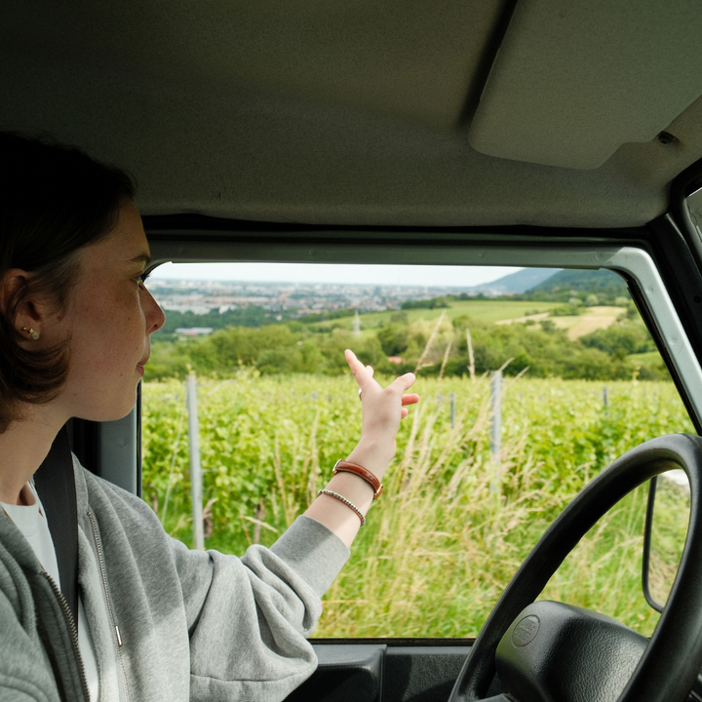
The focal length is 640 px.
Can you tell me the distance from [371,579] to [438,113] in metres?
2.50

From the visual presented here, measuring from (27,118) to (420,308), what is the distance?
528 cm

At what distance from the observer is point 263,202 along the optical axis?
1.42m

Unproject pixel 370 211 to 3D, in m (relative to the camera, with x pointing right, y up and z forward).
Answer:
(0.04, 0.31, 1.44)

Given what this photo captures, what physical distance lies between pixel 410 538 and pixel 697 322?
2157 millimetres

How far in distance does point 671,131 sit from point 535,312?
19.9ft

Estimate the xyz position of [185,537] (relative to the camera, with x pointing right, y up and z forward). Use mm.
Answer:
(-1119, -1264, 4359)

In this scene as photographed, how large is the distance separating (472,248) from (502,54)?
0.53m

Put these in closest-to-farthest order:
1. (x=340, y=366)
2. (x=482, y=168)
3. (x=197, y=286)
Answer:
1. (x=482, y=168)
2. (x=197, y=286)
3. (x=340, y=366)

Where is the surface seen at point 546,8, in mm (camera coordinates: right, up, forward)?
(289, 507, 952)

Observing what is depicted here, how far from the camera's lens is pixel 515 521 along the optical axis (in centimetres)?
352

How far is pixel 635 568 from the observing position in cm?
364

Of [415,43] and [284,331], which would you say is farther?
[284,331]

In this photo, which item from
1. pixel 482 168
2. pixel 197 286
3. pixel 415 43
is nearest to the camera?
pixel 415 43

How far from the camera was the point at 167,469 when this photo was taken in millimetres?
4523

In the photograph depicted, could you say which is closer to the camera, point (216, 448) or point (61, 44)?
point (61, 44)

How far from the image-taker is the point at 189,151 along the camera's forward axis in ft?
4.50

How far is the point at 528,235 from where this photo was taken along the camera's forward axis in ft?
5.06

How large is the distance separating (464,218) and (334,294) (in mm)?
3332

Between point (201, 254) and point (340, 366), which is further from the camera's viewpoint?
point (340, 366)

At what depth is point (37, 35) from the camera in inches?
49.0

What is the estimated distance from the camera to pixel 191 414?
4.10 meters

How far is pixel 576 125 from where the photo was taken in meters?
1.23
